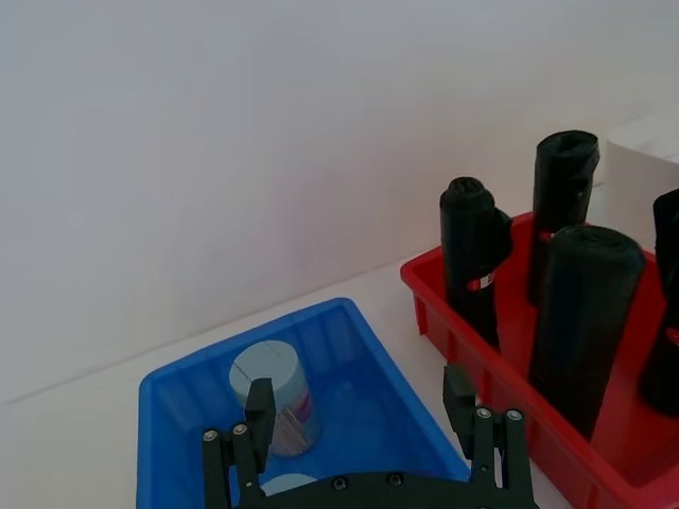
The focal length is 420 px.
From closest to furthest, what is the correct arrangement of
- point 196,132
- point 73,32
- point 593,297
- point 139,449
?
point 593,297, point 139,449, point 73,32, point 196,132

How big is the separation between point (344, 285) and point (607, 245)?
0.313 meters

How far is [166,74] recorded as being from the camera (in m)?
0.329

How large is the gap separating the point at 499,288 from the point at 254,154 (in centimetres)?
27.6

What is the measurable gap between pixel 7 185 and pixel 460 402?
0.363 metres

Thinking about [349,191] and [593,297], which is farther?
[349,191]

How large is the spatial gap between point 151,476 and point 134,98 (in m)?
0.272

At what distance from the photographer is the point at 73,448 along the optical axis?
0.354 m

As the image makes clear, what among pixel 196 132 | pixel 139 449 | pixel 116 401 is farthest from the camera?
pixel 116 401

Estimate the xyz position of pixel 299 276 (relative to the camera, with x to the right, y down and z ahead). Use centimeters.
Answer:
(-4.7, 3.0, 46.5)

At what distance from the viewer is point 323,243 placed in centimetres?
45.6

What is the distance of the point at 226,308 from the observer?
0.450 m

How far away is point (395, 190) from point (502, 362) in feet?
0.770

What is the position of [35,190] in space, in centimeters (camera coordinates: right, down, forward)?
(-24.5, -4.7, 33.1)

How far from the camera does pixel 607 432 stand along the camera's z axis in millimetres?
292

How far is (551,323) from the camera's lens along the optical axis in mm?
233

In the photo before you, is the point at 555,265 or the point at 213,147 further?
the point at 213,147

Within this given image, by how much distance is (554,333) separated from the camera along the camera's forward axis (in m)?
0.234

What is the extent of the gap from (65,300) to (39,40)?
21.8cm

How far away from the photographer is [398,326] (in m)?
0.422

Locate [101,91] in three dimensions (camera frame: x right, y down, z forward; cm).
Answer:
(-18.4, -12.1, 31.8)

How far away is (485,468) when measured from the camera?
0.140 m

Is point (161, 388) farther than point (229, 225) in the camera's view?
No
